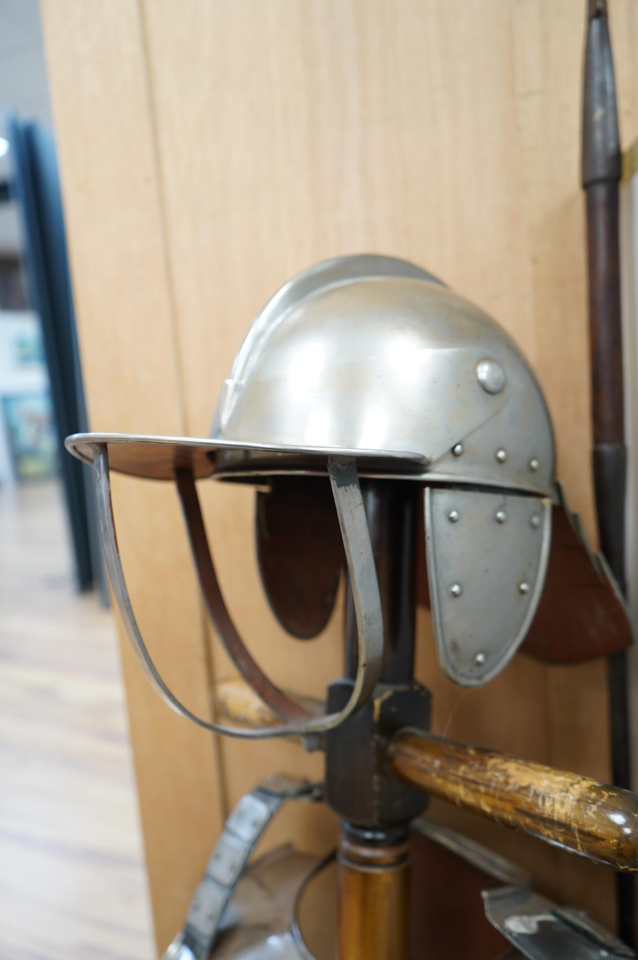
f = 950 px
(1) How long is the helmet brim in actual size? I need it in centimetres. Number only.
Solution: 22.6
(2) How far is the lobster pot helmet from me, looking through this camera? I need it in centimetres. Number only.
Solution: 54.2
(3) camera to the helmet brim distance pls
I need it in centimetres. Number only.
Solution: 62.7
